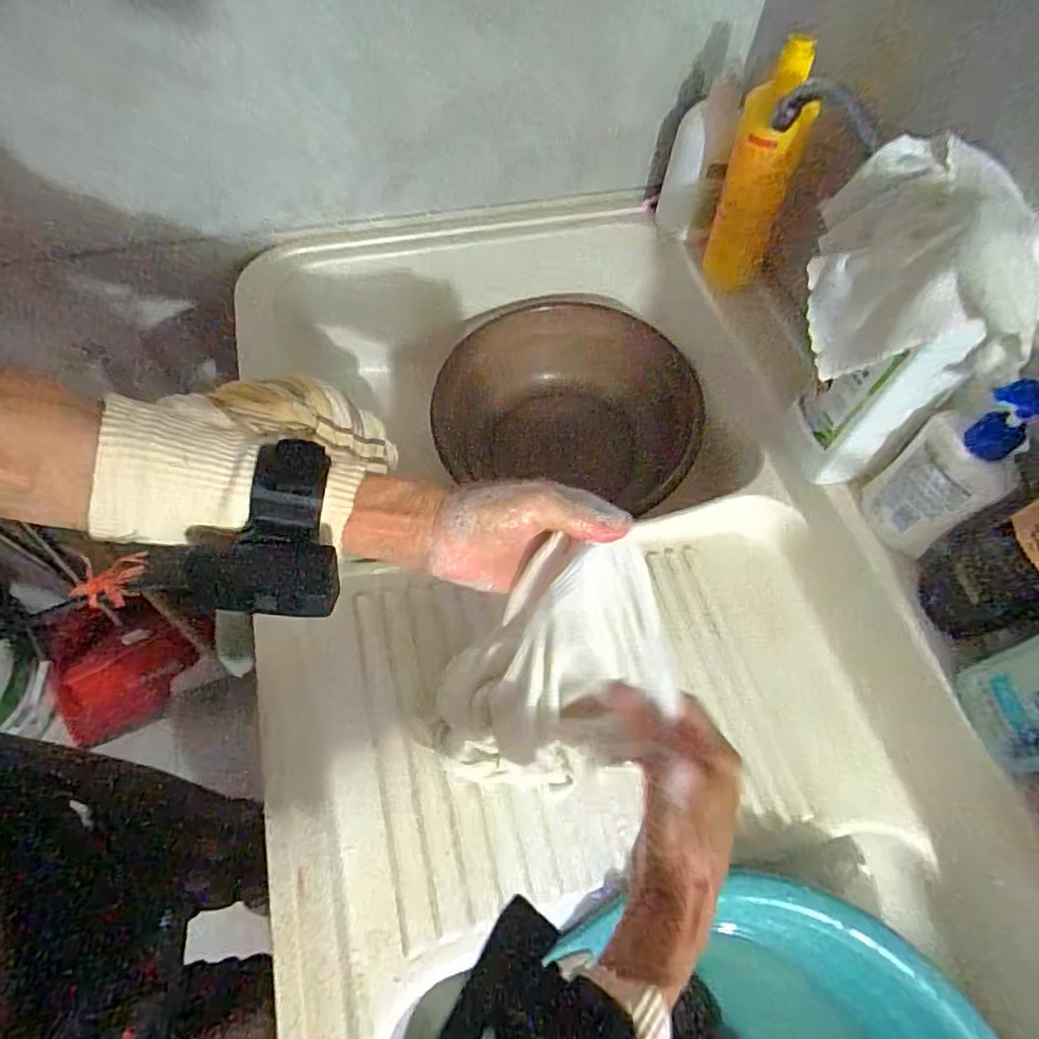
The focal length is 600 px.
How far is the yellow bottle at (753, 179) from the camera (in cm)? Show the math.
Opposite edges: (808, 36), (712, 288)
Real span: about 27.2 cm
Apparent span = sqrt((808 - 712)^2 + (288 - 36)^2) = 270 px
Distance = focal length * real span / apparent span = 600 * 27.2 / 270 = 60.4 cm
